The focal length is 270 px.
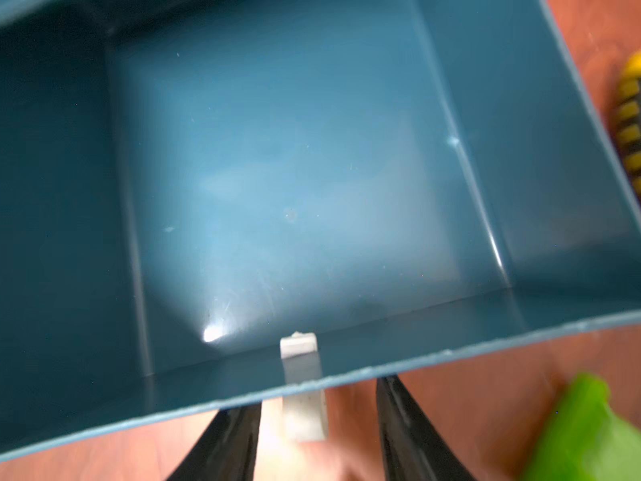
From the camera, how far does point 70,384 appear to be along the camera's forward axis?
103 mm

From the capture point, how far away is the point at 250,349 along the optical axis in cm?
12.7

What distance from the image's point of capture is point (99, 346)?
11.7 centimetres

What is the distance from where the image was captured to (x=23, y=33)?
0.115 m

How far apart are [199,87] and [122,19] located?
0.065 m

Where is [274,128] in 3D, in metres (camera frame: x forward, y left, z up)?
(0.140, 0.024, 0.055)

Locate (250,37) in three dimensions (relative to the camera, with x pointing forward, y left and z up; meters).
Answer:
(0.150, 0.039, 0.106)

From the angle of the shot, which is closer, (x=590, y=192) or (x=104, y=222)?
(x=590, y=192)

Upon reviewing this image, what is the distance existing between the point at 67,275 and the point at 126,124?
0.086m

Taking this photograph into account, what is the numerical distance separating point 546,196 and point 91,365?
0.590 ft

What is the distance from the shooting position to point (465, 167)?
0.123 m

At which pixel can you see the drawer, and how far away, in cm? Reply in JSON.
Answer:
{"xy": [53, 209], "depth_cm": 11.3}

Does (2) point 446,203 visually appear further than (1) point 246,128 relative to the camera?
No

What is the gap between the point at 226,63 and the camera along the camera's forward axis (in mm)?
150

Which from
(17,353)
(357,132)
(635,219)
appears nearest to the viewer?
(635,219)

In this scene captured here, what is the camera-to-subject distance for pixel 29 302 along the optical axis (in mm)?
97

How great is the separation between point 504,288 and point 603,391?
4.5 cm

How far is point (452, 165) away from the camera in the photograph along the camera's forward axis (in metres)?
0.124
